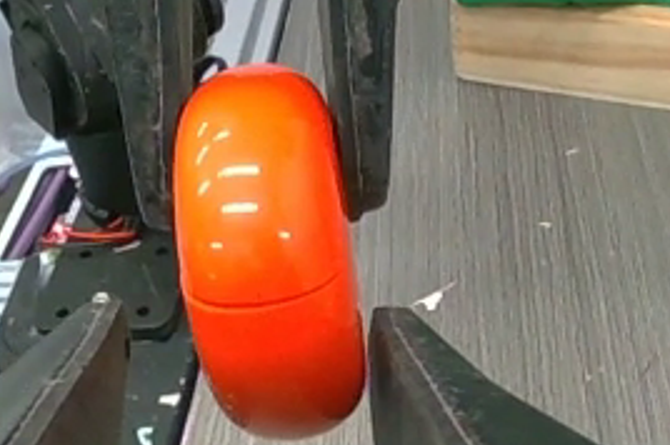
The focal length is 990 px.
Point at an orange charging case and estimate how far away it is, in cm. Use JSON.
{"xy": [258, 193], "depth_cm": 11.1}
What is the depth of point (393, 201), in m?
0.49
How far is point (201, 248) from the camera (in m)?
0.11
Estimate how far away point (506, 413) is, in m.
0.10
